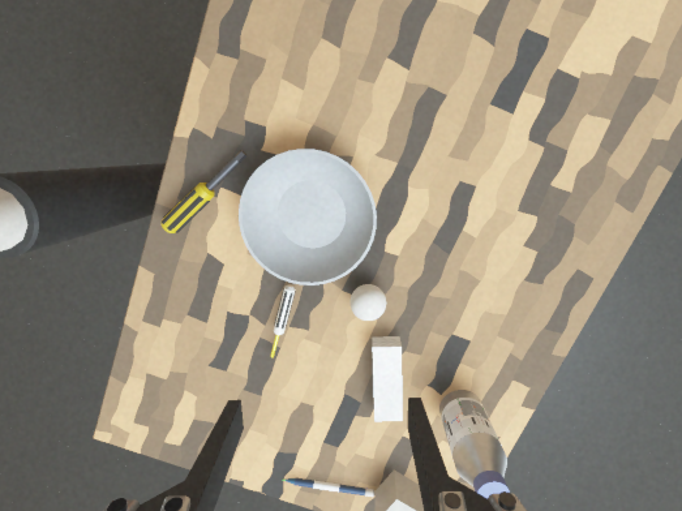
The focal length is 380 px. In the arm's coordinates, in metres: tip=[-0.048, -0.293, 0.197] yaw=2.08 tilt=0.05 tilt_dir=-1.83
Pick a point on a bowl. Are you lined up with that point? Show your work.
Bowl: pixel (307, 217)
Where the gripper would land: (349, 247)
Error right in the image ≈ -0.046 m
Error up in the image ≈ 0.032 m
Image right, in the arm's axes = (cos(yaw), sin(yaw)) = (cos(2.08), sin(2.08)) = (-0.487, 0.873)
Image up, in the arm's axes = (-sin(yaw), cos(yaw)) = (-0.873, -0.487)
Move = error right × image right + error up × image up = -0.046 × (-0.487, 0.873) + 0.032 × (-0.873, -0.487) = (-0.006, -0.056) m
Target = tip + move = (-0.048, -0.293) + (-0.006, -0.056) = (-0.054, -0.349) m
Distance to move = √((-0.006)² + (-0.056)²) = 0.056 m
Lined up (within 0.02 m)? 0.056 ≥ 0.02, so no
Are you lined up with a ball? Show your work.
Ball: pixel (368, 303)
Where the gripper would land: (349, 247)
Error right in the image ≈ 0.020 m
Error up in the image ≈ -0.054 m
Image right, in the arm's axes = (cos(yaw), sin(yaw)) = (cos(2.08), sin(2.08)) = (-0.487, 0.873)
Image up, in the arm's axes = (-sin(yaw), cos(yaw)) = (-0.873, -0.487)
Move = error right × image right + error up × image up = 0.020 × (-0.487, 0.873) + (-0.054) × (-0.873, -0.487) = (0.037, 0.044) m
Target = tip + move = (-0.048, -0.293) + (0.037, 0.044) = (-0.011, -0.249) m
Distance to move = √(0.037² + 0.044²) = 0.057 m
Lined up (within 0.02 m)? 0.057 ≥ 0.02, so no
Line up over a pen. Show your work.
Pen: pixel (330, 486)
Where the gripper would land: (349, 247)
Error right in the image ≈ -0.025 m
Error up in the image ≈ -0.322 m
Image right, in the arm's axes = (cos(yaw), sin(yaw)) = (cos(2.08), sin(2.08)) = (-0.487, 0.873)
Image up, in the arm's axes = (-sin(yaw), cos(yaw)) = (-0.873, -0.487)
Move = error right × image right + error up × image up = -0.025 × (-0.487, 0.873) + (-0.322) × (-0.873, -0.487) = (0.293, 0.135) m
Target = tip + move = (-0.048, -0.293) + (0.293, 0.135) = (0.245, -0.158) m
Distance to move = √(0.293² + 0.135²) = 0.323 m
Lined up already (within 0.02 m)? 0.323 ≥ 0.02, so no
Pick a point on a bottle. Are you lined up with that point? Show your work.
Bottle: pixel (474, 442)
Where the gripper would land: (349, 247)
Error right in the image ≈ 0.127 m
Error up in the image ≈ -0.183 m
Image right, in the arm's axes = (cos(yaw), sin(yaw)) = (cos(2.08), sin(2.08)) = (-0.487, 0.873)
Image up, in the arm's axes = (-sin(yaw), cos(yaw)) = (-0.873, -0.487)
Move = error right × image right + error up × image up = 0.127 × (-0.487, 0.873) + (-0.183) × (-0.873, -0.487) = (0.098, 0.200) m
Target = tip + move = (-0.048, -0.293) + (0.098, 0.200) = (0.050, -0.093) m
Distance to move = √(0.098² + 0.200²) = 0.223 m
Lined up (within 0.02 m)? 0.223 ≥ 0.02, so no
